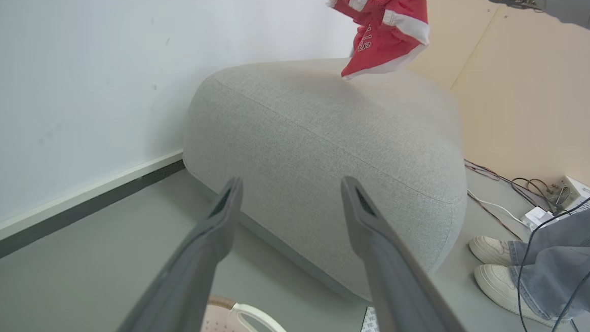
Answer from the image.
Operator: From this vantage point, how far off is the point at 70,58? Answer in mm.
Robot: 371 mm.
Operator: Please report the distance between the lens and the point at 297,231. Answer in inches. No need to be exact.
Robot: 18 in.
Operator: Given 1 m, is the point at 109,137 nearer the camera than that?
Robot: Yes.
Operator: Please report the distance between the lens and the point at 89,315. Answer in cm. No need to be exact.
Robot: 36 cm.
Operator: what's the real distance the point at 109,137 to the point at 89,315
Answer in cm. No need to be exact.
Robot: 33 cm.
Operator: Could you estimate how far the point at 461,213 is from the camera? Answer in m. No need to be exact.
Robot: 0.40 m.
